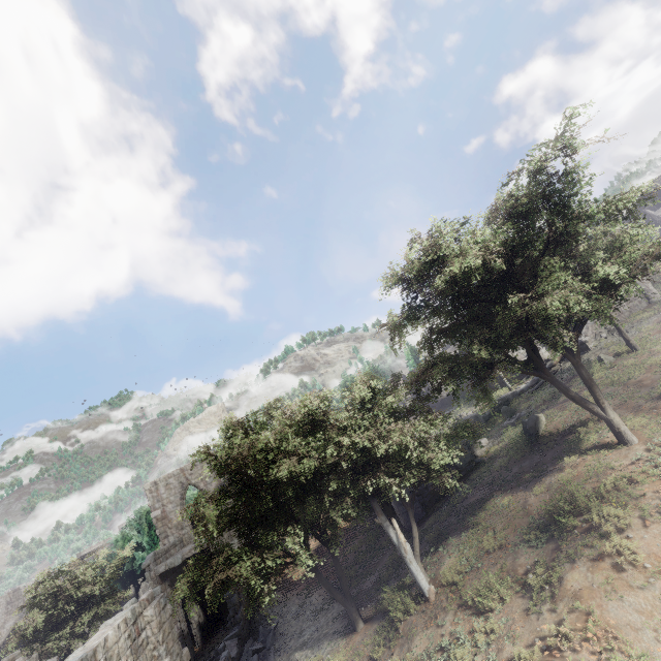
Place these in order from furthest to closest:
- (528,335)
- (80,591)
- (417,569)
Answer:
(80,591)
(528,335)
(417,569)

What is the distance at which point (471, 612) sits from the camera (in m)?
10.3

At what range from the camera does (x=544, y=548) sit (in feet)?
35.7

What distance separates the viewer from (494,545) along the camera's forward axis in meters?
12.1

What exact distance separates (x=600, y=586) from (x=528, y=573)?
96.3 inches

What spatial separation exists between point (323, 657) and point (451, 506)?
853 cm

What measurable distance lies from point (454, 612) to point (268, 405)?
20.9m

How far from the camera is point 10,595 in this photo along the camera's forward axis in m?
47.0

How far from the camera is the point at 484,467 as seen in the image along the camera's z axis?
19344mm

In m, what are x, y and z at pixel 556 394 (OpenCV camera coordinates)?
(15.91, 4.48, 23.30)

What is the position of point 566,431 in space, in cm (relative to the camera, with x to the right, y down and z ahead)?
(1205, 514, 1688)

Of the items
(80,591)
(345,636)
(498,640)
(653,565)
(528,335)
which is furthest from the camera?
(80,591)

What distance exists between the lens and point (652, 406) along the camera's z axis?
14.5 metres

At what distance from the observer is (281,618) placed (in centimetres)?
1917

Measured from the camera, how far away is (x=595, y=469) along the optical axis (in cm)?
1239

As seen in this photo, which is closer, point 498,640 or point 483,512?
point 498,640

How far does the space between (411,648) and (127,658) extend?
27.5 feet

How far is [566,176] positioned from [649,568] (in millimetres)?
11805

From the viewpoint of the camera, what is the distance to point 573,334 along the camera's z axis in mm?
13836

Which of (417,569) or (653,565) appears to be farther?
(417,569)

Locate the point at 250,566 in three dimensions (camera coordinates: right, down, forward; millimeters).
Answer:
(-2789, 8223, 11516)

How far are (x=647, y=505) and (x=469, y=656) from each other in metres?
6.64
